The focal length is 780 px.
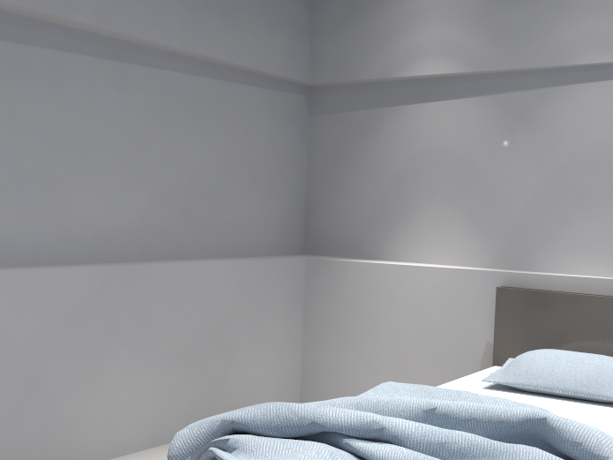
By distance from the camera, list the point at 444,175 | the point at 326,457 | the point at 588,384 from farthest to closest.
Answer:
1. the point at 444,175
2. the point at 588,384
3. the point at 326,457

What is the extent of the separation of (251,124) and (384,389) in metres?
2.08

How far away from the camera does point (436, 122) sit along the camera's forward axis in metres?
4.53

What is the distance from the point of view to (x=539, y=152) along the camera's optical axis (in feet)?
13.6

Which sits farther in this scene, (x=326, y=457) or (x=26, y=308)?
(x=26, y=308)

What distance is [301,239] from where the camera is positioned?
201 inches

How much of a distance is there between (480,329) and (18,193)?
241 centimetres

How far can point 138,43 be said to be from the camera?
3960mm

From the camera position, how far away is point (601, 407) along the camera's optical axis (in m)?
3.19

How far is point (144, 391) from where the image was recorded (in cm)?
391

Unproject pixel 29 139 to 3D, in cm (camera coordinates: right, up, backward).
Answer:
(-122, 40, -352)

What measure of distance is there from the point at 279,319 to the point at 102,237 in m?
1.22

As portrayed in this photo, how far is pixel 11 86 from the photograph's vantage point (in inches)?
135

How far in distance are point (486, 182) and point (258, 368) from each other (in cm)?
166

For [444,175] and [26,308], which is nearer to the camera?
[26,308]

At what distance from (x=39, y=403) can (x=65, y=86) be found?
1.41 m

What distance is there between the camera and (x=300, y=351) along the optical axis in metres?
4.78

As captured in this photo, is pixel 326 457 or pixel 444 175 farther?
pixel 444 175

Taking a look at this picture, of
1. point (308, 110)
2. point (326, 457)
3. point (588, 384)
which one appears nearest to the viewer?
point (326, 457)

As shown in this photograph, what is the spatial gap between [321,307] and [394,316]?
483 millimetres

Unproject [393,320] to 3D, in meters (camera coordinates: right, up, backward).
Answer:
(0.50, -0.51, -4.47)

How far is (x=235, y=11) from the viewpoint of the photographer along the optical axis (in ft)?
14.3

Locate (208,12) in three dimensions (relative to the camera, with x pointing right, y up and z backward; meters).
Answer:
(-0.53, 1.17, -4.19)
